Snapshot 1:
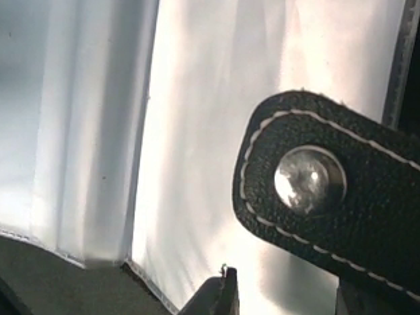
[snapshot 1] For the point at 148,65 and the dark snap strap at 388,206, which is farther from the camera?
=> The point at 148,65.
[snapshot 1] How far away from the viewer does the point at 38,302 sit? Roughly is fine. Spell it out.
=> One hundred eighty-nine millimetres.
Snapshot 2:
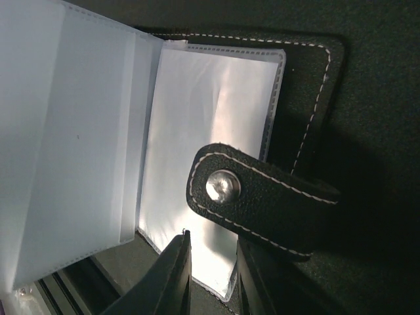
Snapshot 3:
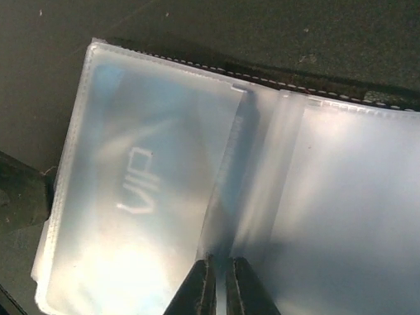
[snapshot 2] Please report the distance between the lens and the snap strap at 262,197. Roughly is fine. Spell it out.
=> Sixty-four millimetres.
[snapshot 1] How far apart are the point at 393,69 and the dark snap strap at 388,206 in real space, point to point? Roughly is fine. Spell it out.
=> Twenty-eight millimetres.
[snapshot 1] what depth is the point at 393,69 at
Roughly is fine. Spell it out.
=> Eighty-one millimetres.
